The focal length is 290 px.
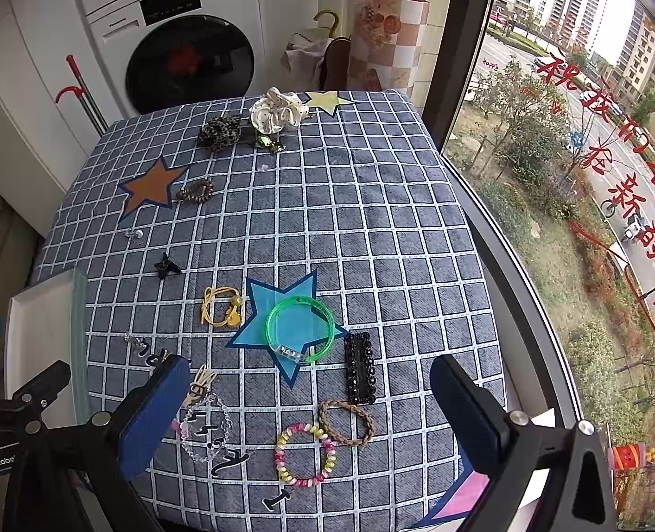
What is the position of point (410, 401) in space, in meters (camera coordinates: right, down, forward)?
(0.096, 0.150, 0.285)

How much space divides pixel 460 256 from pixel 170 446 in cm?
44.8

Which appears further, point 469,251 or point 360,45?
point 360,45

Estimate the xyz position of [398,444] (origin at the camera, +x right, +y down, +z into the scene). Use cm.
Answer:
(8.1, 19.4, 26.2)

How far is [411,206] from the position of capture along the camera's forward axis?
41.2cm

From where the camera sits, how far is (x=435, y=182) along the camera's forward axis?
0.435m

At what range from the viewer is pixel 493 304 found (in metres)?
0.870

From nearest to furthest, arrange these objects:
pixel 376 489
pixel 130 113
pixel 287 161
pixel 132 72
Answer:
pixel 376 489
pixel 287 161
pixel 132 72
pixel 130 113

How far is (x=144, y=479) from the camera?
0.217 m

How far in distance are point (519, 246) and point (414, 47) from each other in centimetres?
82.1

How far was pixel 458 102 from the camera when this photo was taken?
2.625 ft

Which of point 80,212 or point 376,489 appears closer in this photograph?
point 376,489

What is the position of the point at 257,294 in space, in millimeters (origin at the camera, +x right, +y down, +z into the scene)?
(-86, 34, 341)

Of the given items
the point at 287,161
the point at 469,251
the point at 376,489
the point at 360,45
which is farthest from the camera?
the point at 360,45

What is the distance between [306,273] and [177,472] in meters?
0.297

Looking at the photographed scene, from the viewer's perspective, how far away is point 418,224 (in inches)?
15.66

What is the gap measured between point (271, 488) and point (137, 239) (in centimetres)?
39.3

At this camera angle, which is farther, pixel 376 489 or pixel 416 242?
pixel 416 242

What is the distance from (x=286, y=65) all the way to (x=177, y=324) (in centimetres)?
90.5

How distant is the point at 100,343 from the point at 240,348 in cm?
21.5

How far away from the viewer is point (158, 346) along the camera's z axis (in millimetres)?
300

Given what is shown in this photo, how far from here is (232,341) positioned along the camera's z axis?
311 mm

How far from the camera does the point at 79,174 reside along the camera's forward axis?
45.5 centimetres
